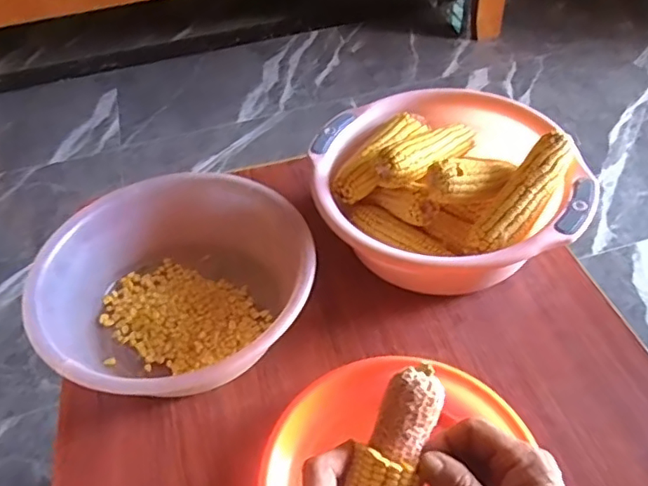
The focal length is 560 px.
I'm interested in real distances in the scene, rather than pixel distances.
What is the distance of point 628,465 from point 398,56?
1.75 metres

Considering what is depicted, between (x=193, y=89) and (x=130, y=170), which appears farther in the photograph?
(x=193, y=89)

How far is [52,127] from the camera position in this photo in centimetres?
171.8

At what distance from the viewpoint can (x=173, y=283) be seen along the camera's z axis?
2.140 ft

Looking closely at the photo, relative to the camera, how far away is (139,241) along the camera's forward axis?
0.68m

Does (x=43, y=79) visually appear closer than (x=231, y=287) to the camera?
No

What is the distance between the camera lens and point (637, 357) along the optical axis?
0.56 m

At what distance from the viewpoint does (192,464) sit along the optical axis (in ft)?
1.70

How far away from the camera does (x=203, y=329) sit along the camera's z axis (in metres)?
0.60

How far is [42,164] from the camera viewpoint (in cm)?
158.0

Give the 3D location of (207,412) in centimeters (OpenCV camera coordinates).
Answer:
(-11.5, 16.6, 55.2)

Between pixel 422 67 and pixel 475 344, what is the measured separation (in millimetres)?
1549

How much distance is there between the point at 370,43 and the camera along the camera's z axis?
209.4 cm

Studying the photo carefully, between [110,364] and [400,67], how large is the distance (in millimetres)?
1644

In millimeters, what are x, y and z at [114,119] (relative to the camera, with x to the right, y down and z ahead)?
(-646, -382, 1734)

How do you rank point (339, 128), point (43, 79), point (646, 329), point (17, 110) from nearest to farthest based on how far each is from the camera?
point (339, 128)
point (646, 329)
point (17, 110)
point (43, 79)

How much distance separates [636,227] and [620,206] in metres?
0.08

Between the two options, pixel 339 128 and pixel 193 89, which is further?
pixel 193 89

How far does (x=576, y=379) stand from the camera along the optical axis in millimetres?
556

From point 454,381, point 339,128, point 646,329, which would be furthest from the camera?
point 646,329

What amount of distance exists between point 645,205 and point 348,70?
1.04 meters

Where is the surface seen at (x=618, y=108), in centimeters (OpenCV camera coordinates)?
(101.7, -46.3, 193.7)

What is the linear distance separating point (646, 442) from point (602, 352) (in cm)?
9.3
